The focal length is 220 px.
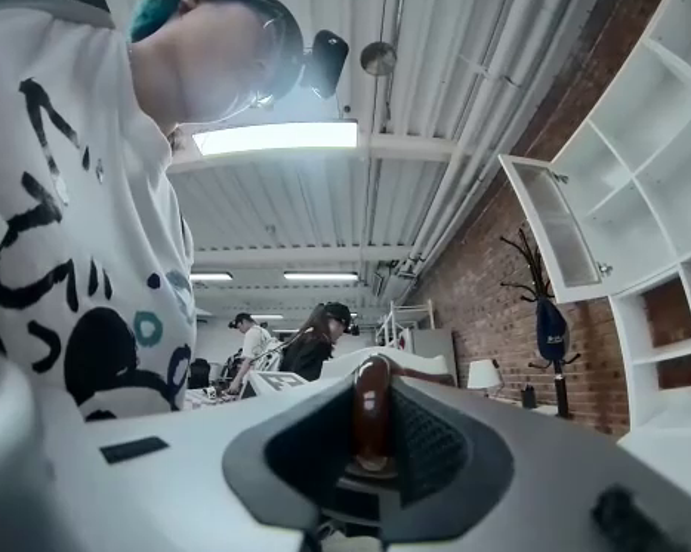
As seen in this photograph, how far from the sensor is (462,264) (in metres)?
2.320

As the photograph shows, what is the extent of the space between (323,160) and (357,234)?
4.506ft

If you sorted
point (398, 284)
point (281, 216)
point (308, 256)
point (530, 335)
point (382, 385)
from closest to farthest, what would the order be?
point (382, 385)
point (530, 335)
point (281, 216)
point (308, 256)
point (398, 284)

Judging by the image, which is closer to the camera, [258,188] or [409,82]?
[409,82]

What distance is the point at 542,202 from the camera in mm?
636

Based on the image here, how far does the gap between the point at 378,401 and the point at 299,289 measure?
433.9cm

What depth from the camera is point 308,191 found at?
7.994ft

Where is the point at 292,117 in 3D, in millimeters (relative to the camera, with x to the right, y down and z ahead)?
(-456, -1261, 1553)

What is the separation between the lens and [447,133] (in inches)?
65.09

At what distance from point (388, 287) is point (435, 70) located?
347.9 centimetres

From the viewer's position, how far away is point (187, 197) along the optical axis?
2438 mm

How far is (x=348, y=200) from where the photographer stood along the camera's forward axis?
2.556 metres

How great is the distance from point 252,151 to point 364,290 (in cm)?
323.4

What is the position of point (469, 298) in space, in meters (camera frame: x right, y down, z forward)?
(1.313, 0.247, 2.144)

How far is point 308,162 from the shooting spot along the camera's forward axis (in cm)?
204.7

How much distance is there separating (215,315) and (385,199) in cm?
445.3

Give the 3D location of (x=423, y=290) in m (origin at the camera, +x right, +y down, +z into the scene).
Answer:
(1.342, 0.262, 3.670)

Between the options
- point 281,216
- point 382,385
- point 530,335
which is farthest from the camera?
point 281,216

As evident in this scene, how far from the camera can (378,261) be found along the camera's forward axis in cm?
378.9

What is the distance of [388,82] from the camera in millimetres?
1293

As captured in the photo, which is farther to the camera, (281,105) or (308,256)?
(308,256)

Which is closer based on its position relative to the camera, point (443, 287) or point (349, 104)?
point (349, 104)

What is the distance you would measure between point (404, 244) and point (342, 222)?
113.6cm
